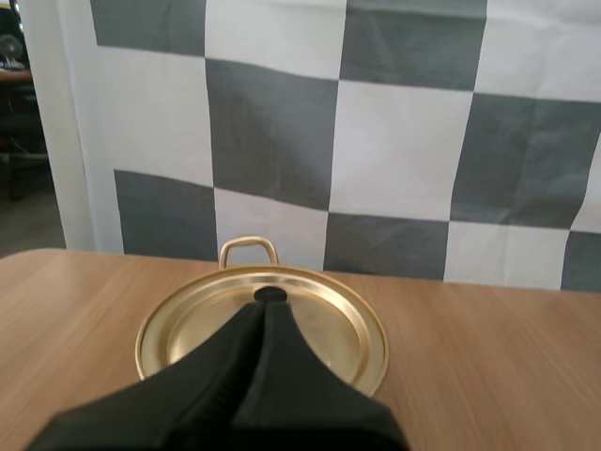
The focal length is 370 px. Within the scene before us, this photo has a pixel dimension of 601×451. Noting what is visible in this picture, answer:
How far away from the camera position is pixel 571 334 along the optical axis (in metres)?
0.392

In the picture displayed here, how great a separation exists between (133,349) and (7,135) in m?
2.624

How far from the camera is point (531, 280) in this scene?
47.6cm

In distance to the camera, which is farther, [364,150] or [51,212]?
[51,212]

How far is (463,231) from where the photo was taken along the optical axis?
468 millimetres

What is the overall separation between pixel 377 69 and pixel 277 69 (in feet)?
0.384

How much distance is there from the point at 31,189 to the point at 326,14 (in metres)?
2.805

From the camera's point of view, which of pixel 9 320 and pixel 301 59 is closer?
pixel 9 320

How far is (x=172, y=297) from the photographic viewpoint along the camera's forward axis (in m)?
0.282

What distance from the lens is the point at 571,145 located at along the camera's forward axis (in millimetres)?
434

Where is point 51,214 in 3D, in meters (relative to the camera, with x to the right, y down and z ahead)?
(-1.529, -0.061, 2.159)

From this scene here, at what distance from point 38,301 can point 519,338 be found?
1.651 ft

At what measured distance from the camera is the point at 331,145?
1.456ft

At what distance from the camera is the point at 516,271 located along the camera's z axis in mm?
475

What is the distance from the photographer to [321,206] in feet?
1.491

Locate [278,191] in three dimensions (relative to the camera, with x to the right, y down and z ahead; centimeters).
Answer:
(-3.6, -4.2, 45.9)

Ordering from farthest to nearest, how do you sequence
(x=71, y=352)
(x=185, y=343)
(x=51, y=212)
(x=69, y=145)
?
(x=51, y=212), (x=69, y=145), (x=71, y=352), (x=185, y=343)

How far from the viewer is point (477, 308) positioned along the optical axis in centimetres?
42.2

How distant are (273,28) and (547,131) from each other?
34.4cm

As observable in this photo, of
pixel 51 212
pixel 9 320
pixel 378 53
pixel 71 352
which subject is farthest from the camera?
pixel 51 212

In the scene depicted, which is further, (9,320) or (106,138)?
(106,138)

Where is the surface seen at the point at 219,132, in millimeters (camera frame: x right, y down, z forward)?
(-109, -114, 452)

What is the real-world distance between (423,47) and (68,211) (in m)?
0.519
